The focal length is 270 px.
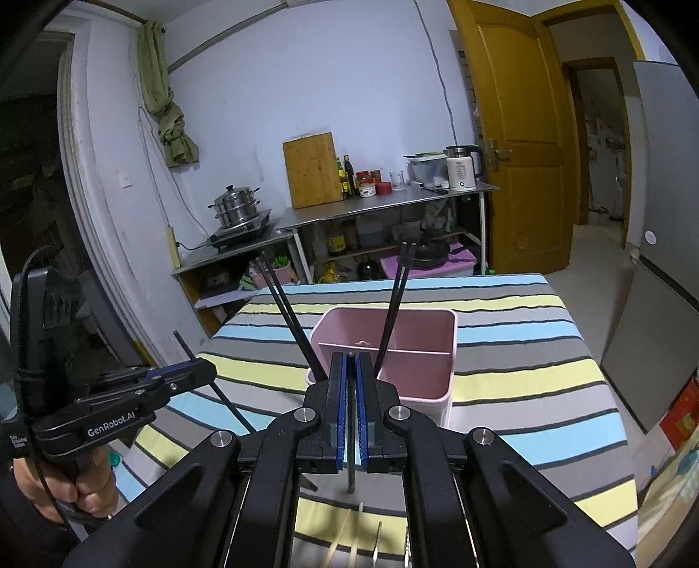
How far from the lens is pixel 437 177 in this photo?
1385 millimetres

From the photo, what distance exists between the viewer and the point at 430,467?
0.180 feet

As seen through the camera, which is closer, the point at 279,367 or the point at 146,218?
the point at 279,367

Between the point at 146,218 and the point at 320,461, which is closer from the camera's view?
the point at 320,461

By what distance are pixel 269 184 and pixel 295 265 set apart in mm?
633

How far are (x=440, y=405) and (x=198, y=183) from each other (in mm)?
1871

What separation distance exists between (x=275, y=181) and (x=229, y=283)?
700mm

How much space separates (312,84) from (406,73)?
597 mm

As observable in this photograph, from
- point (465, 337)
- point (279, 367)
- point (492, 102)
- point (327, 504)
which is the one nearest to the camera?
point (327, 504)

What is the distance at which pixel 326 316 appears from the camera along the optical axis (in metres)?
0.31

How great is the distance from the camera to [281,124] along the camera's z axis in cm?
138.7

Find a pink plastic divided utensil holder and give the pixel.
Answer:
[431, 349]

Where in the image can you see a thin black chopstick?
[351, 441]

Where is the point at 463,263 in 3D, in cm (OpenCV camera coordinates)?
(64.1, -16.5, 139.5)

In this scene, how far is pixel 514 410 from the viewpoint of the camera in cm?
26.5

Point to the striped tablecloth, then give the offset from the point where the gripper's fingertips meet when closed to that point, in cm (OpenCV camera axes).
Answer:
(524, 384), offset (23.8, 8.6, 16.3)

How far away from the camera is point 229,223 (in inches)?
52.82

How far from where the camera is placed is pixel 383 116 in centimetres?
139.2

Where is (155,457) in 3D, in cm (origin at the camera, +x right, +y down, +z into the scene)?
(-31.3, 26.8, 29.2)

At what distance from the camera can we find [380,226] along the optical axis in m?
1.62
